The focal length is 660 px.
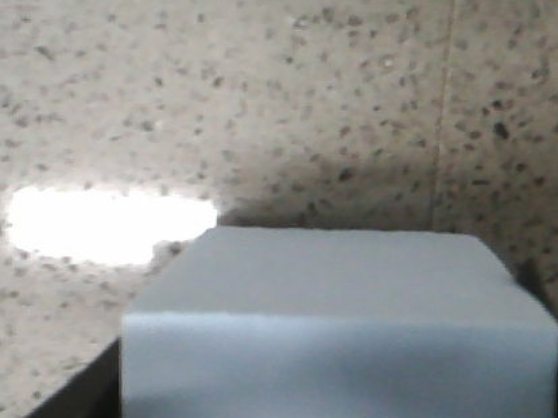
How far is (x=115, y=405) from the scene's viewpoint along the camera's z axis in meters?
0.091

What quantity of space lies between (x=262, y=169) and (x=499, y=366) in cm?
7.6

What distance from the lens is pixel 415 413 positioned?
0.087 meters

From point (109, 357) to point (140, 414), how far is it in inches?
0.51

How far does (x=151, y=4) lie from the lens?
144 millimetres

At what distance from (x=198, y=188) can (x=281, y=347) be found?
69mm

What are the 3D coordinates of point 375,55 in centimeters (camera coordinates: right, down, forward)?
(2.1, -3.3, 14.0)

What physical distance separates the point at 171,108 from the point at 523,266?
0.083 m

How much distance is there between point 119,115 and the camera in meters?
0.149

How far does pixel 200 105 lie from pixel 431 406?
0.280 ft

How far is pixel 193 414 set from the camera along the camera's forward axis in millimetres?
89

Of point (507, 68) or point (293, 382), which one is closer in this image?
point (293, 382)

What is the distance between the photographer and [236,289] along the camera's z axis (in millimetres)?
97

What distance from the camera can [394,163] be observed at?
14.4cm

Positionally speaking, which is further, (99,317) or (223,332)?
(99,317)

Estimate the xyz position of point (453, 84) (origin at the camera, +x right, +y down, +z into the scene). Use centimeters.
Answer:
(3.7, -2.7, 14.0)

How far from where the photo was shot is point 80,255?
0.155 meters

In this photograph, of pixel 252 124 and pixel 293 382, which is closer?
pixel 293 382

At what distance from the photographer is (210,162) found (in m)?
0.148

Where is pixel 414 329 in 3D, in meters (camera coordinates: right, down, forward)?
(0.017, 0.016, 0.086)

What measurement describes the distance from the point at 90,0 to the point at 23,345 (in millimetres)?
80
